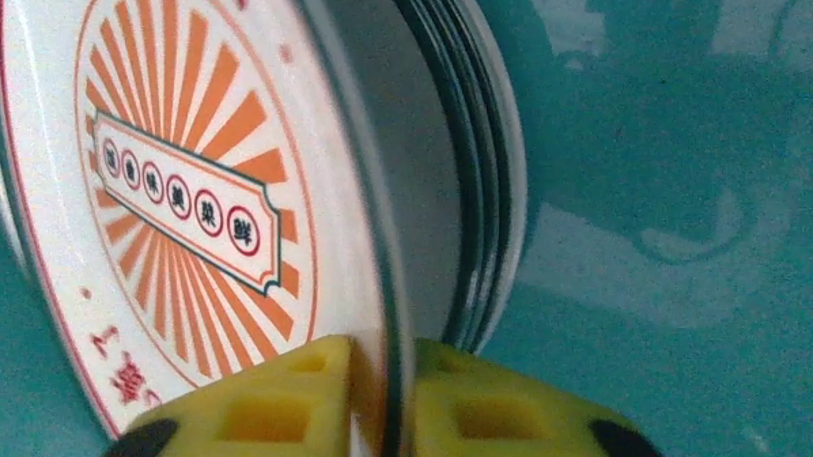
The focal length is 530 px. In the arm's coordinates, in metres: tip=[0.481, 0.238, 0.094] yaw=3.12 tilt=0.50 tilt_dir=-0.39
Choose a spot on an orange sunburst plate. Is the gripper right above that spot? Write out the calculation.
Orange sunburst plate: at (174, 155)
Going straight down, the gripper lands at: (385, 364)
Offset right in the image ~ -0.067 m
Offset up in the image ~ 0.027 m
Image right, in the arm's axes = (cos(yaw), sin(yaw)) = (cos(3.12), sin(3.12)) = (-1.000, 0.022)
Image up, in the arm's axes = (-sin(yaw), cos(yaw)) = (-0.022, -1.000)
Move = offset right * image right + offset up * image up = -0.067 * (-1.000, 0.022) + 0.027 * (-0.022, -1.000) = (0.066, -0.028) m
New position = tip + move = (0.481, 0.238) + (0.066, -0.028) = (0.547, 0.210) m
Length of the move = sqrt(0.066**2 + (-0.028)**2) = 0.072 m
Lined up (within 0.02 m)? 0.072 >= 0.02, so no
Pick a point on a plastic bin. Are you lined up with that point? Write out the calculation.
Plastic bin: at (664, 114)
Going straight down, the gripper lands at: (385, 364)
Offset right in the image ~ 0.038 m
Offset up in the image ~ 0.037 m
Image right, in the arm's axes = (cos(yaw), sin(yaw)) = (cos(3.12), sin(3.12)) = (-1.000, 0.022)
Image up, in the arm's axes = (-sin(yaw), cos(yaw)) = (-0.022, -1.000)
Move = offset right * image right + offset up * image up = 0.038 * (-1.000, 0.022) + 0.037 * (-0.022, -1.000) = (-0.039, -0.036) m
New position = tip + move = (0.481, 0.238) + (-0.039, -0.036) = (0.442, 0.202) m
Length of the move = sqrt((-0.039)**2 + (-0.036)**2) = 0.053 m
Lined up (within 0.02 m)? 0.053 >= 0.02, so no
